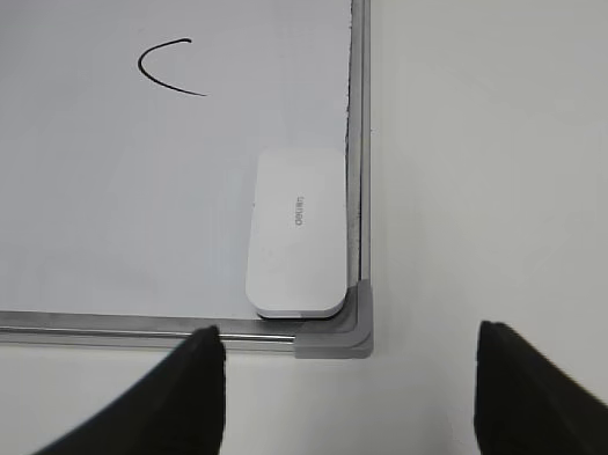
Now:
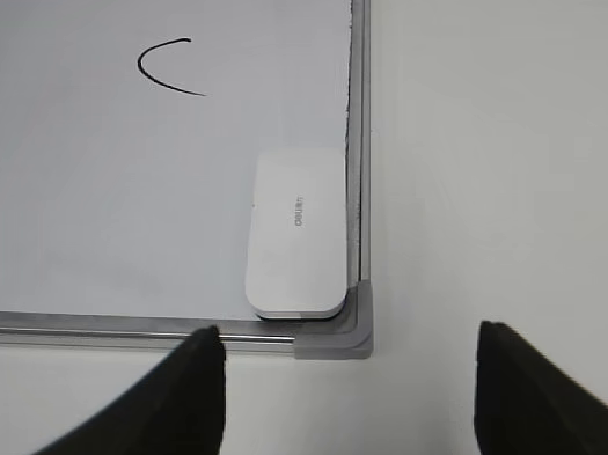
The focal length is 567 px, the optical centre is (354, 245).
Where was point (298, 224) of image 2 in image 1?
[298, 223]
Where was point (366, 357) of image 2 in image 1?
[366, 356]
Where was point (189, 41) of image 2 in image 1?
[189, 41]
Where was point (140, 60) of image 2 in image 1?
[140, 61]
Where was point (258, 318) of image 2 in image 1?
[259, 318]
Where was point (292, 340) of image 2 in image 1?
[292, 340]
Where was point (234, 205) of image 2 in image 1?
[234, 205]
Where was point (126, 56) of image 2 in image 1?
[127, 55]
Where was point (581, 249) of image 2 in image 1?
[581, 249]
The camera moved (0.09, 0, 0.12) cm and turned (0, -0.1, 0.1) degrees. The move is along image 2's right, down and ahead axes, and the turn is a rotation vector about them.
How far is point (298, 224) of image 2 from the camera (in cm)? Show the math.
Same point in image 1: (298, 223)
Lens distortion: small
Corrected for the turn = (298, 223) rotated by (0, 0.1, -0.1) degrees = (299, 223)
Disparity in x = 299 − 298 = 1 px, too small to triangulate
Depth ≈ 39.0 cm
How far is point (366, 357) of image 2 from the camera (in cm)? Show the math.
Same point in image 1: (366, 356)
Lens distortion: small
Corrected for the turn = (366, 356) rotated by (0, 0.1, -0.1) degrees = (367, 356)
Disparity in x = 367 − 366 = 1 px, too small to triangulate
Depth ≈ 34.4 cm
